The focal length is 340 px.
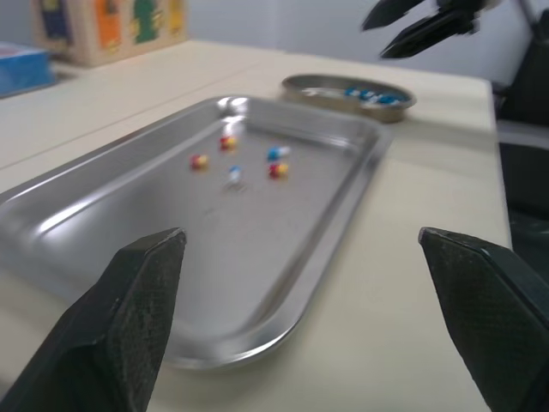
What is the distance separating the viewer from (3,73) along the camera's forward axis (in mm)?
431

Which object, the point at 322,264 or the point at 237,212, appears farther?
the point at 237,212

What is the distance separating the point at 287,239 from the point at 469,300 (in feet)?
0.499

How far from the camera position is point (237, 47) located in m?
0.758

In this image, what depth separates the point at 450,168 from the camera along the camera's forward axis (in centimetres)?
31.6

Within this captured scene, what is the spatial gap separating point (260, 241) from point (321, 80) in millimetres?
365

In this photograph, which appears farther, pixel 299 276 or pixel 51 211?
pixel 51 211

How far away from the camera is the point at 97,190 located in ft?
0.880

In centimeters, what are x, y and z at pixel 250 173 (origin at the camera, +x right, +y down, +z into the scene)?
(-2.4, -3.0, 30.0)

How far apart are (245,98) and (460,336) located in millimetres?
363

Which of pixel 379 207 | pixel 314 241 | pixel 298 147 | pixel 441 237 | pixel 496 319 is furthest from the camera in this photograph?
pixel 298 147

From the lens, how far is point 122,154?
0.966 ft

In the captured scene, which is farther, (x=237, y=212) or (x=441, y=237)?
(x=237, y=212)

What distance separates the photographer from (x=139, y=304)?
67 mm

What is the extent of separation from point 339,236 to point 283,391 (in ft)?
0.301

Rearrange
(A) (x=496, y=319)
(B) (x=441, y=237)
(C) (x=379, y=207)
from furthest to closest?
(C) (x=379, y=207), (B) (x=441, y=237), (A) (x=496, y=319)

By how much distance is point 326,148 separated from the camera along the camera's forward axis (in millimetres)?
345

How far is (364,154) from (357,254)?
138 millimetres

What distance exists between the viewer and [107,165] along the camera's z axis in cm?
28.2

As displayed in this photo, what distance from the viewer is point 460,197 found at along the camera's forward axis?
0.901 ft

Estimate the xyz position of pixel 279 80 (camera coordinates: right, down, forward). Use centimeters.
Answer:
(0.3, -20.5, 54.2)

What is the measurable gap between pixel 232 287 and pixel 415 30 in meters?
0.339

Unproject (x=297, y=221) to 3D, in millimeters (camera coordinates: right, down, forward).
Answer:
(14, 10, 243)
